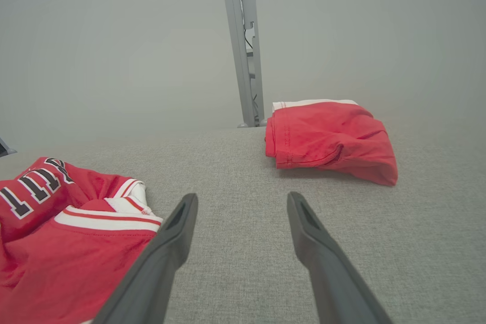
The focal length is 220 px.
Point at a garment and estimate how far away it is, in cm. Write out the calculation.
Pixel: (326, 135)
Edges: (266, 127), (391, 146)
Apparent size = sqrt((391 - 266)^2 + (146 - 127)^2) = 126 px
Real size ≈ 14.0 cm
Distance = focal length * real size / apparent size = 220 * 14.0 / 126 = 24.4 cm
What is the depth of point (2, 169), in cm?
41.8
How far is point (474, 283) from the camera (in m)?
0.15
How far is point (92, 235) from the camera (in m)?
0.17
